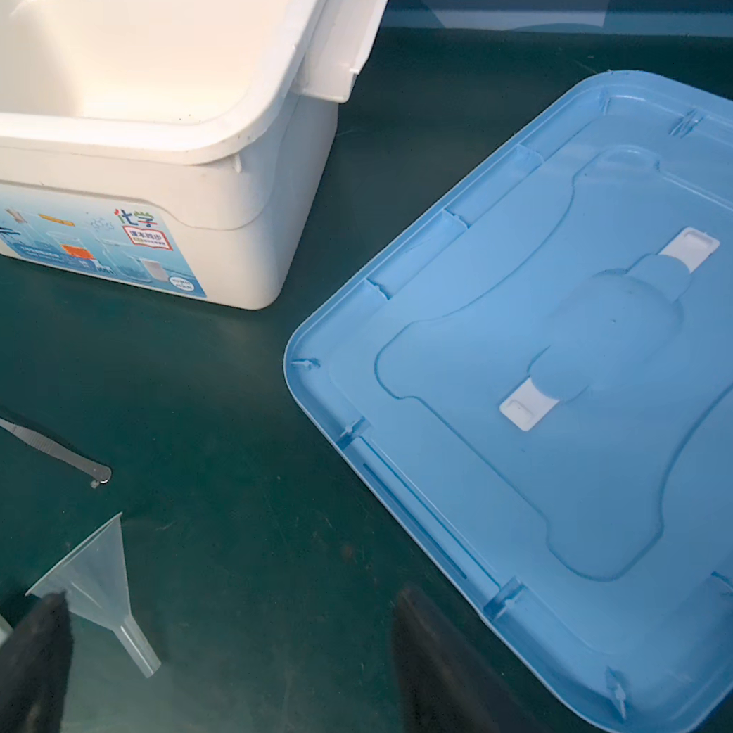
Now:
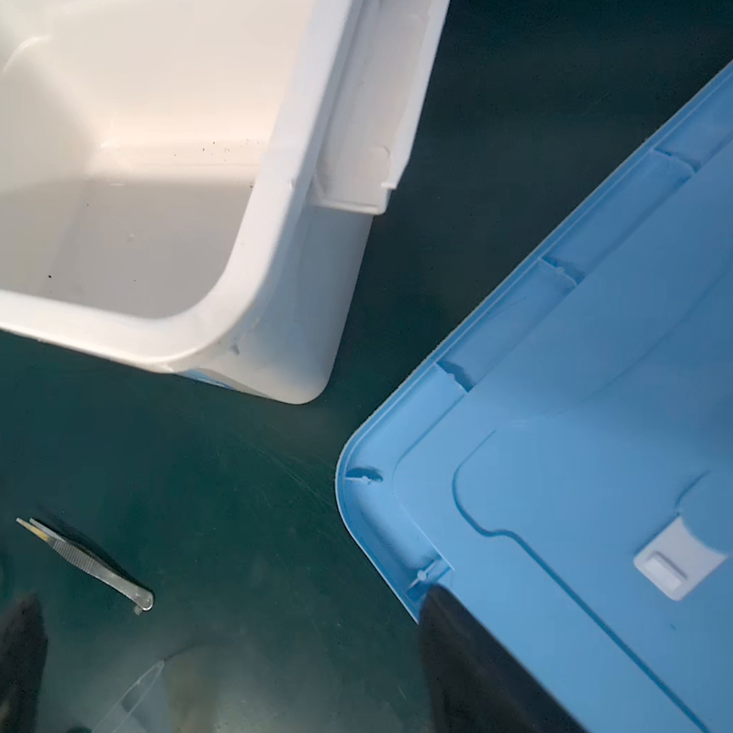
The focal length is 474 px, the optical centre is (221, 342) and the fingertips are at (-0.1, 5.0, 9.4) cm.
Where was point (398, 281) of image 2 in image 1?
[337, 227]
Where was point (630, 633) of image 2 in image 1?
[496, 457]
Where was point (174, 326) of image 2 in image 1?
[203, 127]
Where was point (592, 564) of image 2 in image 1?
[471, 412]
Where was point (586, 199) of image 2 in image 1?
[475, 170]
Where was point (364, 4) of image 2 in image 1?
out of view
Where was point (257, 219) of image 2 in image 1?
[269, 59]
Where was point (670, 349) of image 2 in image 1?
[527, 271]
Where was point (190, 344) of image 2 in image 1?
[216, 134]
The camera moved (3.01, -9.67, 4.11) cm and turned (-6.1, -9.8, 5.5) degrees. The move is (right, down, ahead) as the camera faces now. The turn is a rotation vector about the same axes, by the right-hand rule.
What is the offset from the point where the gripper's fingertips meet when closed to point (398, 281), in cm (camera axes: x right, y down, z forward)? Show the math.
In image 1: (337, 227)
Lens distortion: small
Corrected for the turn = (337, 227) rotated by (6.1, 9.8, -5.5) degrees = (418, 147)
Disparity in y = 147 - 281 = -134 px
Pixels from centre = 147 - 342 = -195 px
Depth = (focal length * move down - pixels from centre * move ahead) / disparity = (474 * (-9.67) - (-195) * 4.11) / (-134) = (-4583.58 - (-801.45)) / (-134) = -3782.13 / (-134) = 28.2 cm
Right of the camera: about 10.5 cm
Down from the camera: about -3.4 cm
Offset = (right, down, depth) - fingertips = (10.5, -3.4, 28.2) - (-0.1, 5.0, 9.4) = (10.6, -8.4, 18.8) cm
Between the fingers? no
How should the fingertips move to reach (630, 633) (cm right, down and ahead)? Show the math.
In image 1: (496, 457)
Lens distortion: small
Corrected for the turn = (496, 457) rotated by (6.1, 9.8, -5.5) degrees = (620, 382)
Disparity in y = 382 - 633 = -251 px
Pixels from centre = 382 - 342 = 40 px
Depth = (focal length * move down - pixels from centre * move ahead) / disparity = (474 * (-9.67) - 40 * 4.11) / (-251) = (-4583.58 - 164.4) / (-251) = -4747.98 / (-251) = 18.9 cm
Right of the camera: about 16.3 cm
Down from the camera: about 10.9 cm
Offset = (right, down, depth) - fingertips = (16.3, 10.9, 18.9) - (-0.1, 5.0, 9.4) = (16.4, 5.9, 9.5) cm
Between the fingers? no
